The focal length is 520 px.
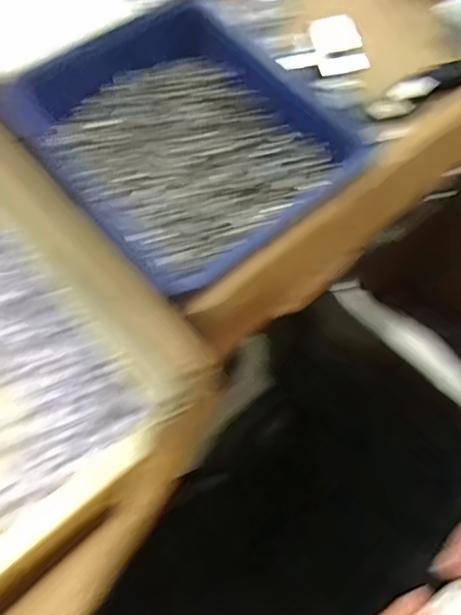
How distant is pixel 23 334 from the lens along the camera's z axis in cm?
23.3

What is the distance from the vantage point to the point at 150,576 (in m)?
0.382

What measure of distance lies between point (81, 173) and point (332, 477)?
320 mm

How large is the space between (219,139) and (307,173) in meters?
0.050

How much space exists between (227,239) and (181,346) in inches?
2.32

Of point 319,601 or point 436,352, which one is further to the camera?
point 436,352

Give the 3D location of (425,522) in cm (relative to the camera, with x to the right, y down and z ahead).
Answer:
(14.9, 16.3, 40.6)

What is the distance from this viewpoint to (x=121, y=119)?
26.4cm

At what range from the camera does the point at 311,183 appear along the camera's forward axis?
0.249 meters

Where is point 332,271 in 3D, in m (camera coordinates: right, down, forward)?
(0.054, -0.019, 0.276)

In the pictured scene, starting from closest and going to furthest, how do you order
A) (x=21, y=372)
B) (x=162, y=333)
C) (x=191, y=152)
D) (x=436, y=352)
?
(x=162, y=333), (x=21, y=372), (x=191, y=152), (x=436, y=352)

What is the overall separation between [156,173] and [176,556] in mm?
284

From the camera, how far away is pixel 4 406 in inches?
8.72

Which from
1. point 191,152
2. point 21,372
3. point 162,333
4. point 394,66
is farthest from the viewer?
point 394,66

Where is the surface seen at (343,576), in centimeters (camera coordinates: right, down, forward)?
(8.3, 19.8, 39.6)

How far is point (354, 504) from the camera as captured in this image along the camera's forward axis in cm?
42.6

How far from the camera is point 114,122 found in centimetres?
26.2

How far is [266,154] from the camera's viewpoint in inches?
10.33

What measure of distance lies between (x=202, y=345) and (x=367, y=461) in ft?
0.975

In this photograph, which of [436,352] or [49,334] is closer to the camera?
[49,334]

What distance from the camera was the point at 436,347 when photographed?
2.199 feet

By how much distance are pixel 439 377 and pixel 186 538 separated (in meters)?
0.392

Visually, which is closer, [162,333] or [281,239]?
[162,333]
